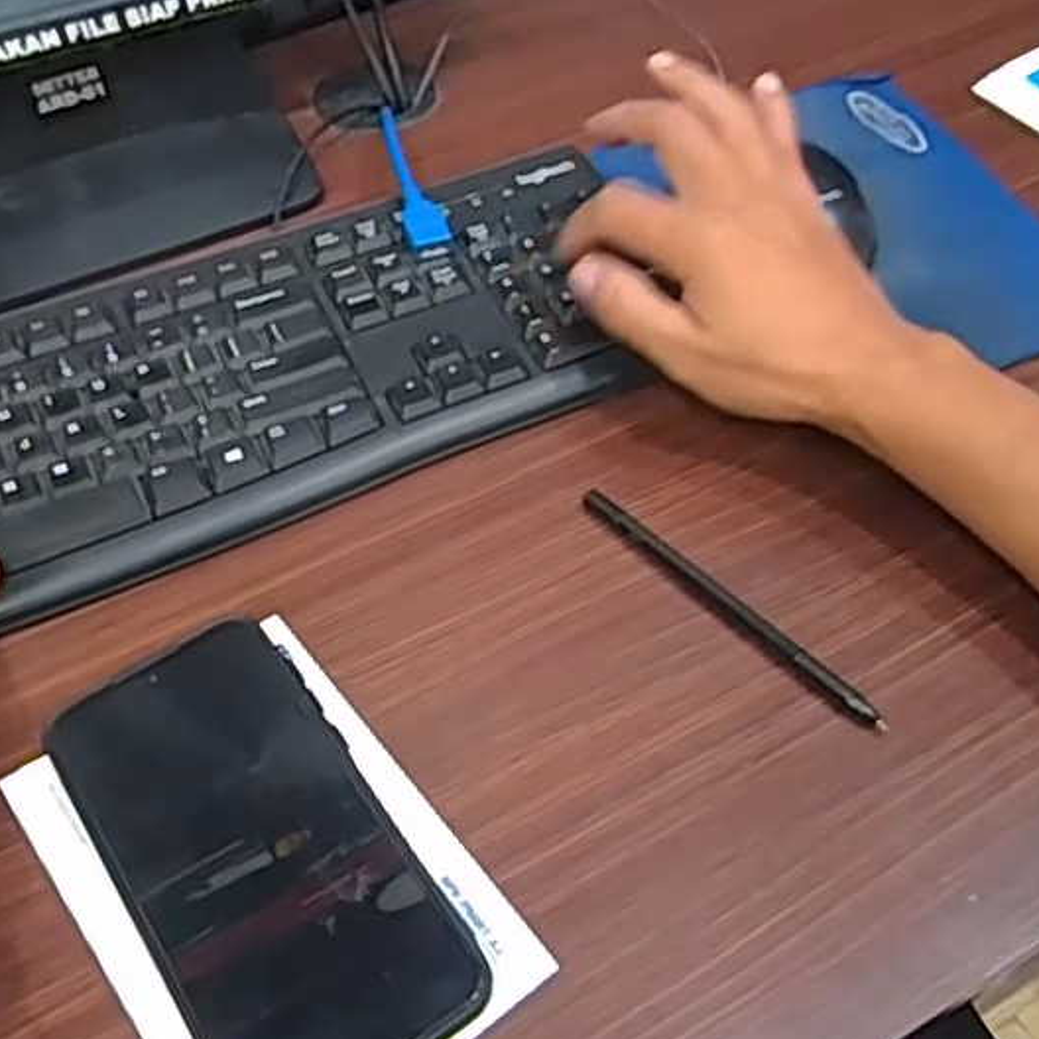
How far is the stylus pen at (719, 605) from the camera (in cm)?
41.0
